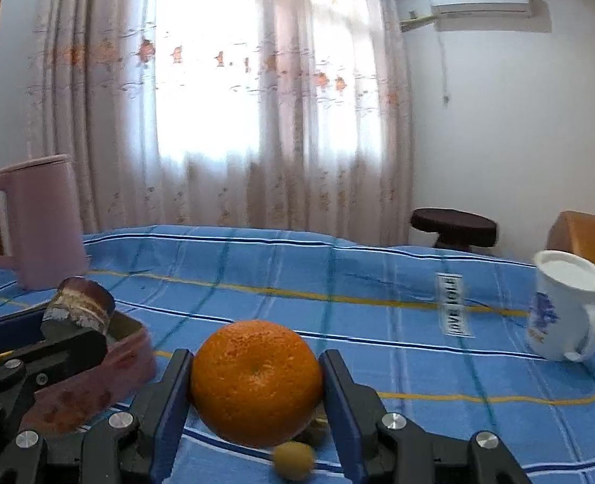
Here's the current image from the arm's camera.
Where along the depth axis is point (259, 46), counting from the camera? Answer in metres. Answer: Around 1.321 metres.
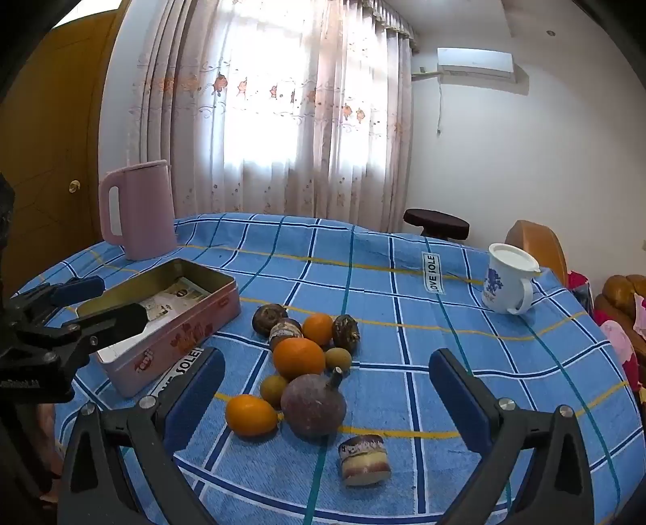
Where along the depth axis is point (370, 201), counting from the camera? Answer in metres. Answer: Around 2.096 metres.
